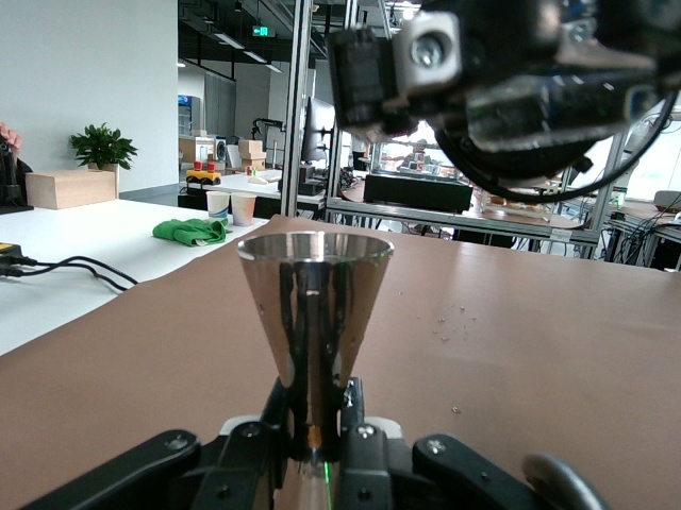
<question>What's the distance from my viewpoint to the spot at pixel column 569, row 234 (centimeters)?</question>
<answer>175.3</answer>
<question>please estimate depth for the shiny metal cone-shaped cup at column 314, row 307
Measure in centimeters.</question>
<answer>10.3</answer>
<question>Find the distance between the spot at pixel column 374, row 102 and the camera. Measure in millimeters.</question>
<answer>192</answer>
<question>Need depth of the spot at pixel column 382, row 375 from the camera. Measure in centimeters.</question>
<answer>47.1</answer>
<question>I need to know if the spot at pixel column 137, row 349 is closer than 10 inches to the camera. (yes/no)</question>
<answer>No.</answer>
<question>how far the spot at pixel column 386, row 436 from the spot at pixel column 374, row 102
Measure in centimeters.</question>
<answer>14.4</answer>
